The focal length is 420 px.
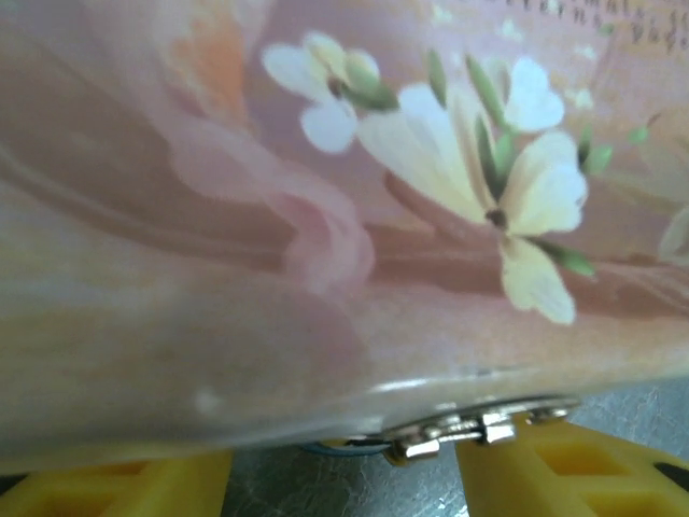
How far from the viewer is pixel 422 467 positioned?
0.388 feet

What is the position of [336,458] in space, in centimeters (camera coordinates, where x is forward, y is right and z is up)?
(11.1, -0.1, -5.2)

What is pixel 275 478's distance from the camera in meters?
0.105

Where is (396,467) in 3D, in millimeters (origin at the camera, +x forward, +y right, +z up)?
(116, 16, -57)

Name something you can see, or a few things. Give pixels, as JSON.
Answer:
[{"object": "box wall", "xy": [323, 217]}, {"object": "small pale metal clasp", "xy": [474, 430]}]

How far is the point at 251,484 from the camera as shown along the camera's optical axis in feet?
0.338

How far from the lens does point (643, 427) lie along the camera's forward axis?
0.150m

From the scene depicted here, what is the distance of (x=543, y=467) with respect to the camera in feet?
0.206

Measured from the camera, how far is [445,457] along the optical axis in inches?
4.79

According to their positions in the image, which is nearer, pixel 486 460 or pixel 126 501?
pixel 126 501

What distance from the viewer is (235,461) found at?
0.104 meters

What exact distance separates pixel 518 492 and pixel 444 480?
0.064 m

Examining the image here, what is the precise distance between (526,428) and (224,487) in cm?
6.0

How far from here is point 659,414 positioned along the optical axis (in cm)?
15.4

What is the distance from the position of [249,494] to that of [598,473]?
0.076 m
